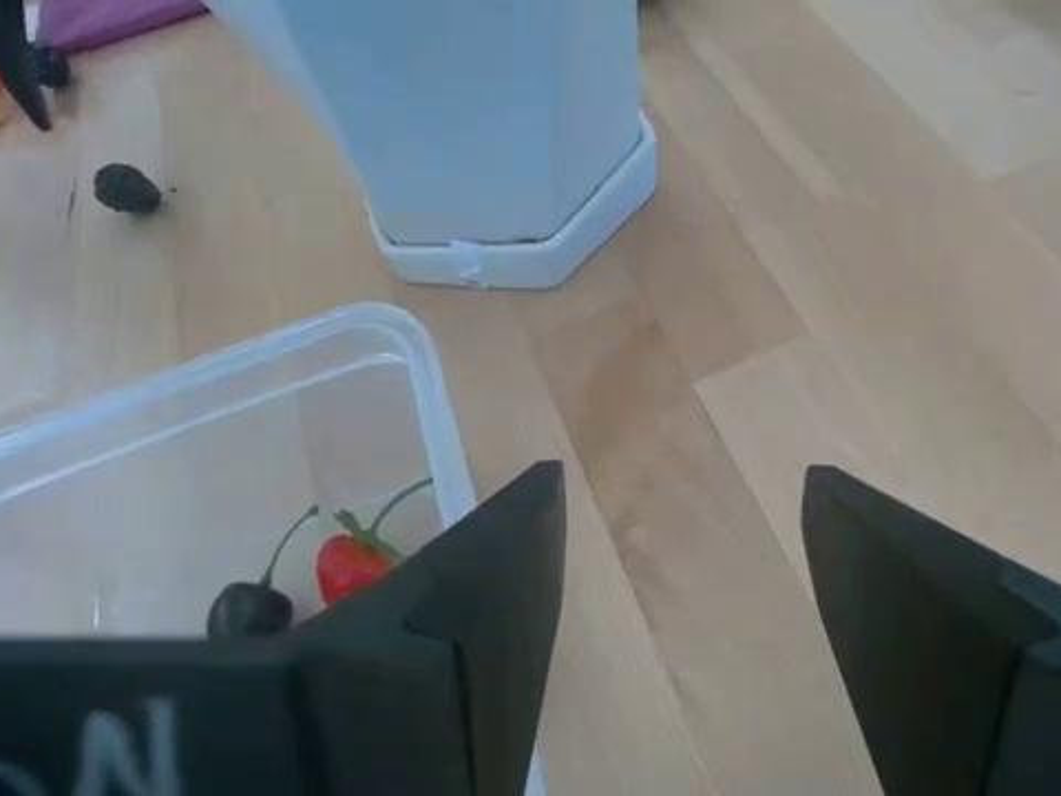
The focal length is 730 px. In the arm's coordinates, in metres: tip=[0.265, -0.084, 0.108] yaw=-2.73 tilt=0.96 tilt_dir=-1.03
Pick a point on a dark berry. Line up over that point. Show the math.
Dark berry: pixel (124, 189)
Spot straight below the gripper: (725, 689)
Error right in the picture ≈ -0.261 m
Error up in the picture ≈ 0.222 m
Picture right, in the arm's axes = (cos(yaw), sin(yaw)) = (cos(-2.73), sin(-2.73)) = (-0.916, -0.400)
Picture up, in the arm's axes = (-sin(yaw), cos(yaw)) = (0.400, -0.916)
Move = error right × picture right + error up × picture up = -0.261 × (-0.916, -0.400) + 0.222 × (0.400, -0.916) = (0.328, -0.099) m
Goal = tip + move = (0.265, -0.084) + (0.328, -0.099) = (0.593, -0.183) m
Length of the move = √(0.328² + (-0.099)²) = 0.343 m
Lined up to begin with (within 0.02 m)? 0.343 ≥ 0.02, so no
